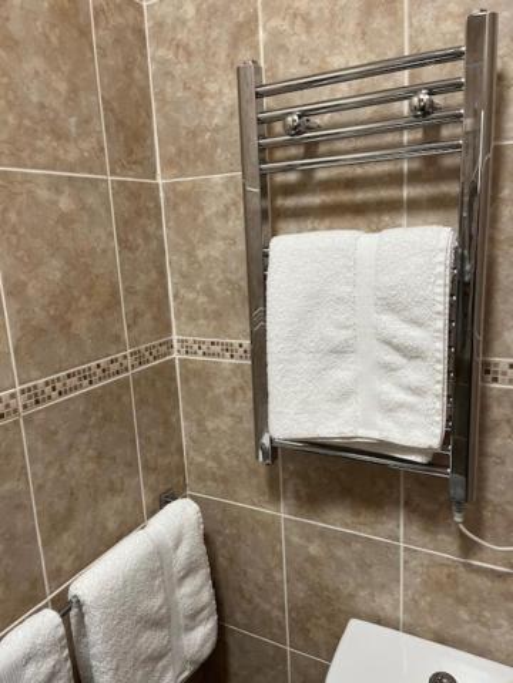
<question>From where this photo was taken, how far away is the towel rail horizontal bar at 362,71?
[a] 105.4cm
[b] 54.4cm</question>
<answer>a</answer>
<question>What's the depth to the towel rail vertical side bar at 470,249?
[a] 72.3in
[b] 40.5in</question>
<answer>b</answer>
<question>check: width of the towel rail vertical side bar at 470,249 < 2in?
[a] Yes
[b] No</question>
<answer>a</answer>
